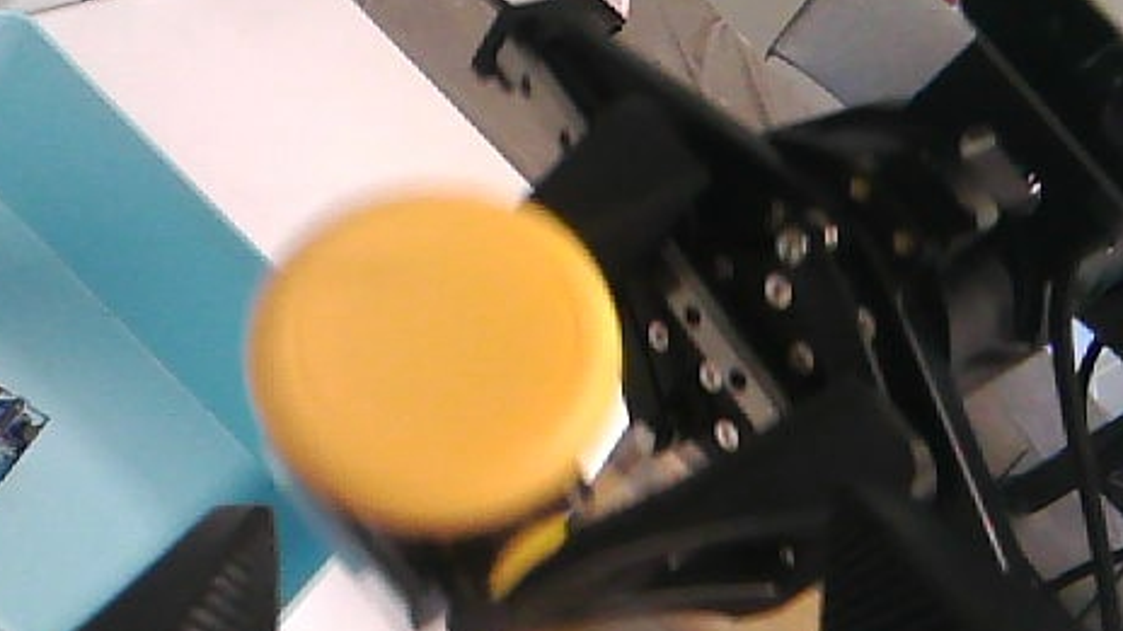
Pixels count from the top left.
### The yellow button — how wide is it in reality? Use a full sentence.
The real width of the yellow button is roughly 5.2 cm.

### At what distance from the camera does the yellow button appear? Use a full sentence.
The distance between the camera and the yellow button comes out to 16.7 cm.

